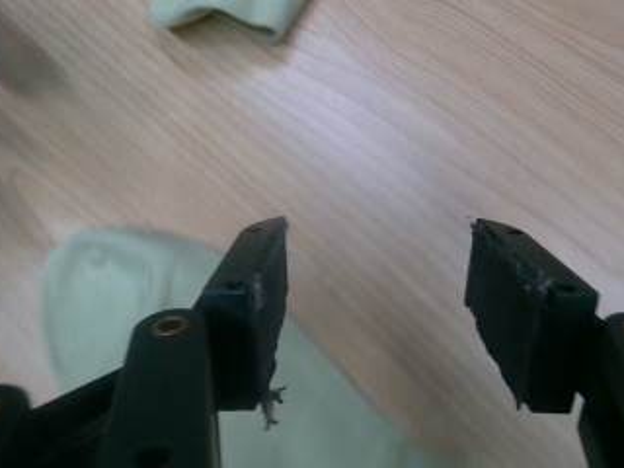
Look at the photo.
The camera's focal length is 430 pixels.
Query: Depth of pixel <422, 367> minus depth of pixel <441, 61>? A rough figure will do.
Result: Around -3 cm, I think.
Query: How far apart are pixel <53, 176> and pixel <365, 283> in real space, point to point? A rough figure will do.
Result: Looks like 13 cm.
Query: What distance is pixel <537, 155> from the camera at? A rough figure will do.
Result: It's 17 cm away.
